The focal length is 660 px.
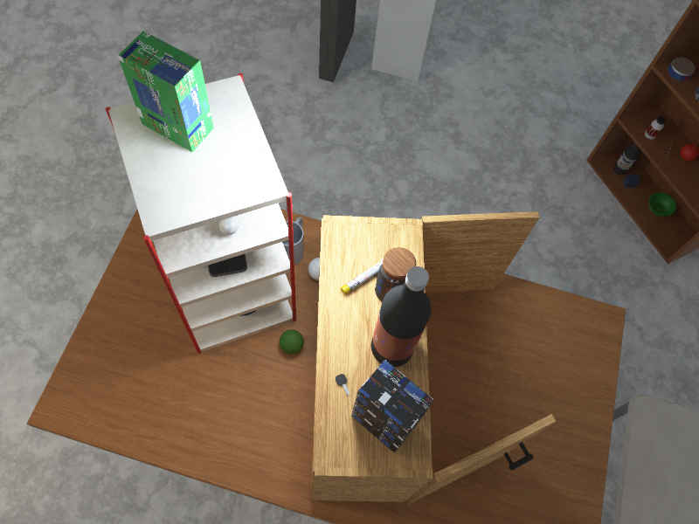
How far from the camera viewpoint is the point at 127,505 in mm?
2194

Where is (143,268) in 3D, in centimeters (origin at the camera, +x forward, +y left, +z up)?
(160.7, 49.9, -1.6)

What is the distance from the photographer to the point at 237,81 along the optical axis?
3.795 feet

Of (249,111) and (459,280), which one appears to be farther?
(459,280)

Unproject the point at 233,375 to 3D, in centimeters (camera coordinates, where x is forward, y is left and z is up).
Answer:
(150.5, 26.3, -25.9)

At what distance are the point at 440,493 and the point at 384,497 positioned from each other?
6.01 inches

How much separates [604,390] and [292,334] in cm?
73.5

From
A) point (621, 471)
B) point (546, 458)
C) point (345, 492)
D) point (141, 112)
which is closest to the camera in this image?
point (141, 112)

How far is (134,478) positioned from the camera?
7.323ft

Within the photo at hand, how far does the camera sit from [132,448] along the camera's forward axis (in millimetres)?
1424

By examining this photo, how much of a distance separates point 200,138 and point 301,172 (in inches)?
67.78

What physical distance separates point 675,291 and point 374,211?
4.103ft

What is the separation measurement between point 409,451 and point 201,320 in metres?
0.542

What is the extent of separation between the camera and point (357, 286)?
1222 millimetres

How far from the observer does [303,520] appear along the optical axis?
220.5 centimetres

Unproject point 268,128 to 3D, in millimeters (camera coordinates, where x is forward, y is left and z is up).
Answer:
(2887, 352, 580)

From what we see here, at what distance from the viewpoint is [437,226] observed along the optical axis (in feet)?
4.302

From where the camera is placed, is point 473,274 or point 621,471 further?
point 621,471

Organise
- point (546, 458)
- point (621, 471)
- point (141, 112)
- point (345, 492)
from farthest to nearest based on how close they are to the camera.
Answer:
point (621, 471) → point (546, 458) → point (345, 492) → point (141, 112)

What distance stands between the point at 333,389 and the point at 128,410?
0.571 meters

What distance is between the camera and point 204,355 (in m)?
1.523

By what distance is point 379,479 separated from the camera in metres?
1.100

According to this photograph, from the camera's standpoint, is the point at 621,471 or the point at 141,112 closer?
the point at 141,112
